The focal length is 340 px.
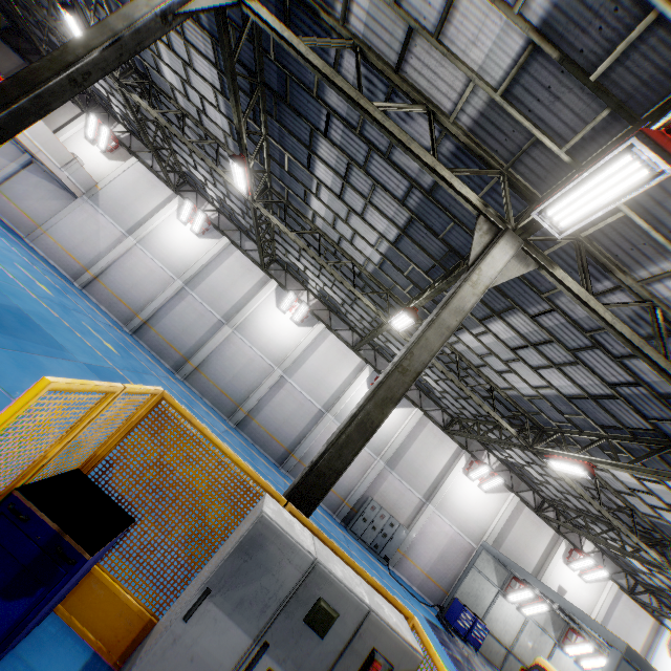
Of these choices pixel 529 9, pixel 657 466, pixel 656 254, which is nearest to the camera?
pixel 529 9

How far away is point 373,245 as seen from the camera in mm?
12117

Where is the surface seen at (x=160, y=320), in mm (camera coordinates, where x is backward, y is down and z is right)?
(-19703, -893, -10252)

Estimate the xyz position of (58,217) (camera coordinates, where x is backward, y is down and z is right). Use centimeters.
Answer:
(-1991, -700, -1645)

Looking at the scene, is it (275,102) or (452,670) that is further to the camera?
(452,670)

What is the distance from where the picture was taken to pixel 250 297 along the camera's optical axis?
68.0ft

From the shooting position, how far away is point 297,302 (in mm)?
21094

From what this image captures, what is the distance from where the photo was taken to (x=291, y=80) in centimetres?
867

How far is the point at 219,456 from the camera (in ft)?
12.9

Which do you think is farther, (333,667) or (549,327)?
(549,327)

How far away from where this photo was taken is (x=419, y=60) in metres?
6.13

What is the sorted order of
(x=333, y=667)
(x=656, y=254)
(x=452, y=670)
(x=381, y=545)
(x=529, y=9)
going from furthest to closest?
(x=381, y=545), (x=452, y=670), (x=656, y=254), (x=529, y=9), (x=333, y=667)

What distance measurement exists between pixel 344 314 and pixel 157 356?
36.4 feet

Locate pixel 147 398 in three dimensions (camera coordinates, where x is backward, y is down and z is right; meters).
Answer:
(-3.88, 0.73, -2.17)

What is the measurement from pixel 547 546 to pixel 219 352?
2318 cm

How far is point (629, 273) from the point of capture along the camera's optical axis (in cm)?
648

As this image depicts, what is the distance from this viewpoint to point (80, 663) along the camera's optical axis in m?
3.21

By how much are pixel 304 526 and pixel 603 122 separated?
7049 millimetres

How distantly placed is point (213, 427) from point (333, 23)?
14.8 m

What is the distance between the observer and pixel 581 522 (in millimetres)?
19938

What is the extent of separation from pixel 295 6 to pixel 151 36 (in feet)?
9.94

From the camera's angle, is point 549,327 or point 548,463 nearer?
point 549,327

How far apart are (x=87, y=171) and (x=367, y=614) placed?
88.5 ft
